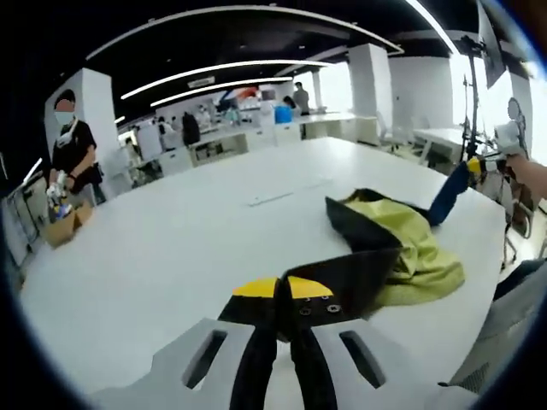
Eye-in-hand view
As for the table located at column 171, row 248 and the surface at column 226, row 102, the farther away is the surface at column 226, row 102.
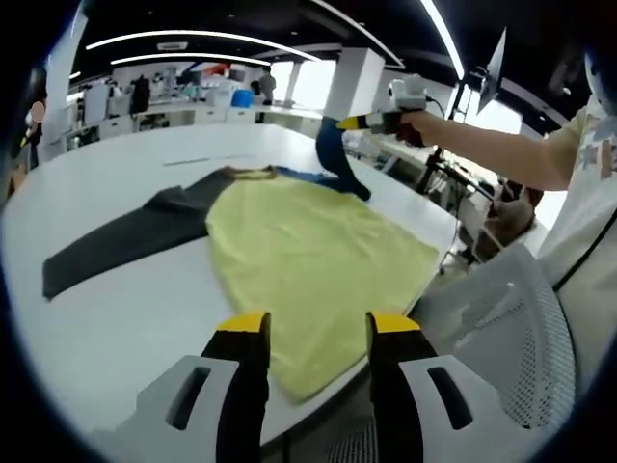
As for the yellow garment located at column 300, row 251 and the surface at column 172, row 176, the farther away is the surface at column 172, row 176.
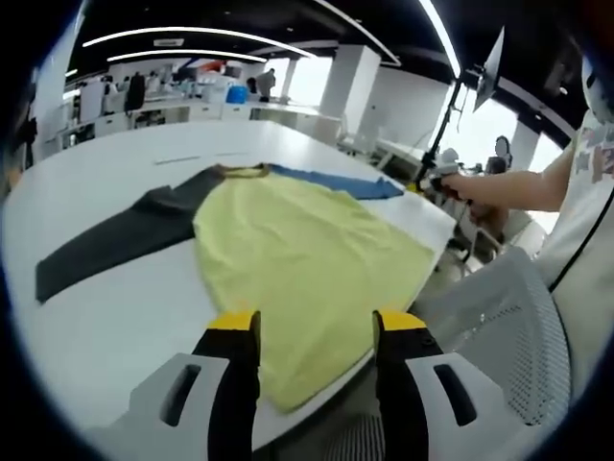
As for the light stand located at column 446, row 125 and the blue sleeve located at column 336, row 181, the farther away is the light stand.
